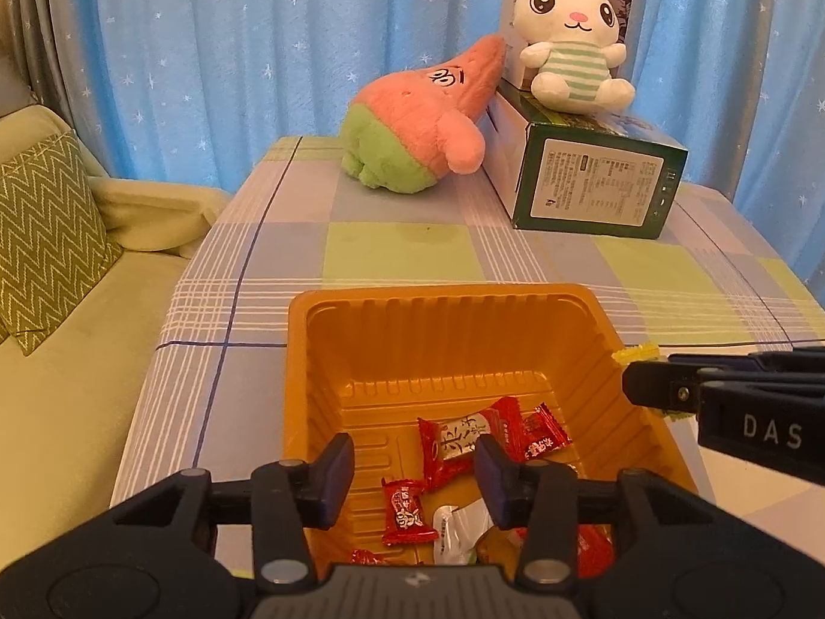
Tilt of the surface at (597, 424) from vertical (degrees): 16
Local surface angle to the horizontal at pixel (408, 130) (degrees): 54
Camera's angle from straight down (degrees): 47
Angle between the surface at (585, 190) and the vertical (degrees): 4
